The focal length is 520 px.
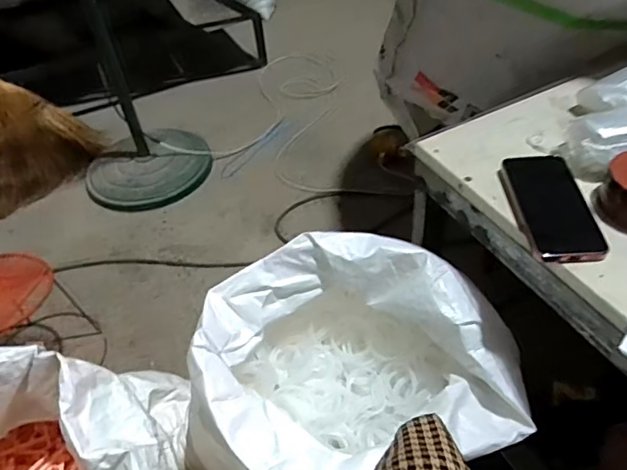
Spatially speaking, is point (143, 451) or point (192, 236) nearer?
point (143, 451)

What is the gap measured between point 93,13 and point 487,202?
1191 mm

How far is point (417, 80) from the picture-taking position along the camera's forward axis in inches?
42.90

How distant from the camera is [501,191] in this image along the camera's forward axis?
25.44 inches

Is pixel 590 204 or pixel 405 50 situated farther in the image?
pixel 405 50

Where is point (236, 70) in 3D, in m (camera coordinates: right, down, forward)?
(-0.316, -0.672, 2.144)

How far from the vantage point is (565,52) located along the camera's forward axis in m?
0.863

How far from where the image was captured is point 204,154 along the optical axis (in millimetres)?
1729

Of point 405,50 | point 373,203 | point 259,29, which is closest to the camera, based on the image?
point 405,50

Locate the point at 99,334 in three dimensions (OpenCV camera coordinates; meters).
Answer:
(-0.518, 0.242, 1.270)

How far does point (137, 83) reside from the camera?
2073 millimetres

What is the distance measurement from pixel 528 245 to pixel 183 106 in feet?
5.613

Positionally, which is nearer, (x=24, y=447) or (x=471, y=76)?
(x=24, y=447)

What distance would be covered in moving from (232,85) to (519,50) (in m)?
1.337

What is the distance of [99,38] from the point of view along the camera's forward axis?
4.663ft

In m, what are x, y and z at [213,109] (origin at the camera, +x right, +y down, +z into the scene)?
(-0.391, -0.493, 2.055)

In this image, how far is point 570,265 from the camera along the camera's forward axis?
0.559 metres

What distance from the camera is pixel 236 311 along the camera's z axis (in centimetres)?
71.1

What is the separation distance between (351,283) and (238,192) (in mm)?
932

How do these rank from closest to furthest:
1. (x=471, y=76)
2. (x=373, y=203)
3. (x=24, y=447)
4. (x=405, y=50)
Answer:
(x=24, y=447) < (x=471, y=76) < (x=405, y=50) < (x=373, y=203)

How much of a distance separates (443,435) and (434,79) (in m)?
0.757

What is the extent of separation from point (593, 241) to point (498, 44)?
0.486 meters

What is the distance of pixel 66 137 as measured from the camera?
173.4cm
